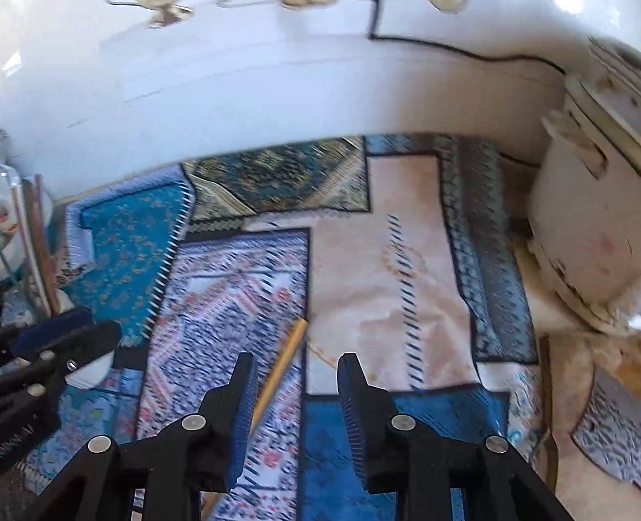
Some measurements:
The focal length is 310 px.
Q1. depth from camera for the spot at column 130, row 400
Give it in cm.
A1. ~26.0 cm

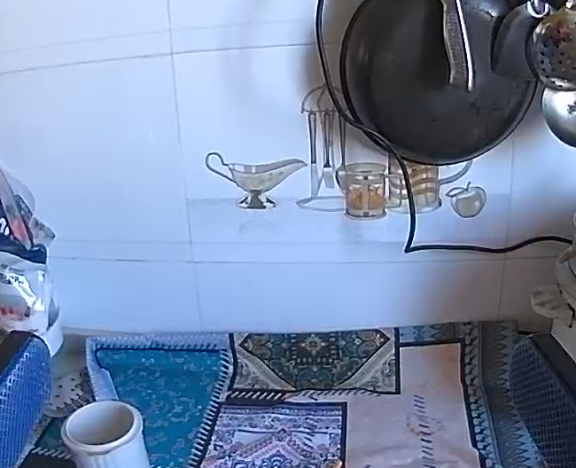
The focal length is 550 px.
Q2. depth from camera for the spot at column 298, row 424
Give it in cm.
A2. ~68.5 cm

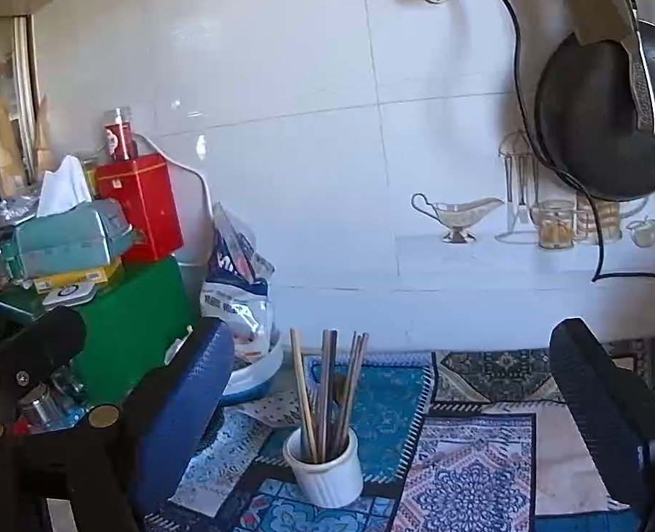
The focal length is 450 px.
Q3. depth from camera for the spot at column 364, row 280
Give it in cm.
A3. ~72.1 cm

